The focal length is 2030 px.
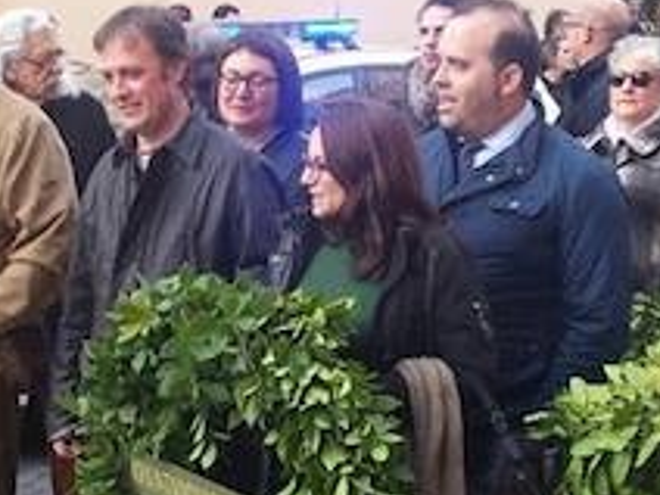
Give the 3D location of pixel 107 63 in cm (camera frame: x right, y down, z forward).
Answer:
(-51, -42, 465)

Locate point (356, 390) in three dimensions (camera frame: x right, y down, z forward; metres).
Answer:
(0.05, 0.26, 3.67)

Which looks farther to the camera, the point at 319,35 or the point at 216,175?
the point at 319,35

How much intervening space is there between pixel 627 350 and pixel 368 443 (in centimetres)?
88

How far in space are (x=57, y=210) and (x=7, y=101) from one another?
0.29m

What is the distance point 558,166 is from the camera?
4296 mm

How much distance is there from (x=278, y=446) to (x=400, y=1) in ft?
47.6

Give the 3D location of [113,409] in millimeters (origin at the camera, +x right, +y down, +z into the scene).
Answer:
(-439, 328, 4098)

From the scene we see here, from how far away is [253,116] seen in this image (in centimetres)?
560

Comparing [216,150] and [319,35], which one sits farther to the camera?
[319,35]

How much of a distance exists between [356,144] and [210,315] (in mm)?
446

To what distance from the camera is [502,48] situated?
4388mm

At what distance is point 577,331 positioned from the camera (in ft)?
13.9

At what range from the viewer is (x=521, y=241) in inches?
168

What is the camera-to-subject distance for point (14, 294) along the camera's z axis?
185 inches

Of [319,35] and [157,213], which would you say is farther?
[319,35]

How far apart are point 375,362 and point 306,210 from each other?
1.44ft

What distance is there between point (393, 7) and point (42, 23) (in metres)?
11.2

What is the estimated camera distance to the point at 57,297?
4842 millimetres

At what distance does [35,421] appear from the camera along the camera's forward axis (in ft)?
22.4

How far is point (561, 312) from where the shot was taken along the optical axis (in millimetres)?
4277
